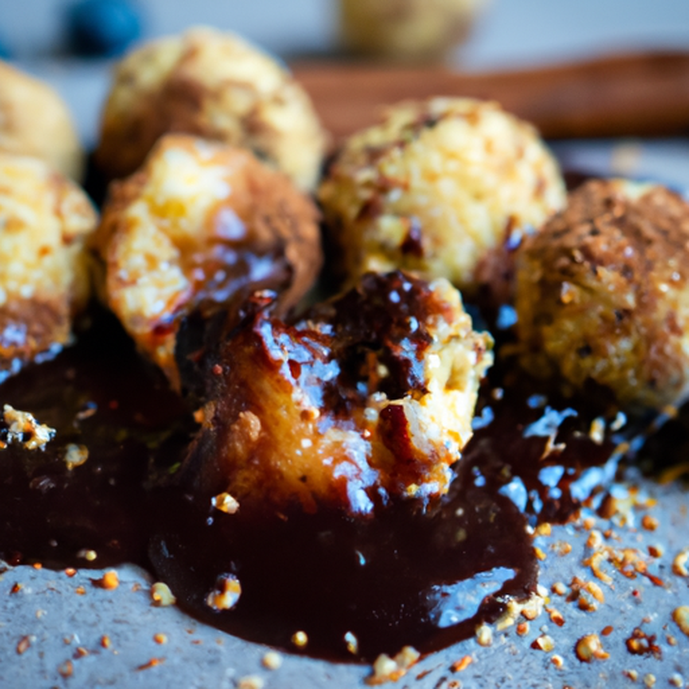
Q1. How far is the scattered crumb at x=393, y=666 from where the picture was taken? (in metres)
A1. around 0.113 m

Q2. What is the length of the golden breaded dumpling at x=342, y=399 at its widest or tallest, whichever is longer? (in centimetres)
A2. around 3.8 cm

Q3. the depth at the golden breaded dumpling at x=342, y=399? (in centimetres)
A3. around 12.6 cm

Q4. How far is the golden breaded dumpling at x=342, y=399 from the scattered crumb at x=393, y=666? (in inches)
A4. around 1.2 in

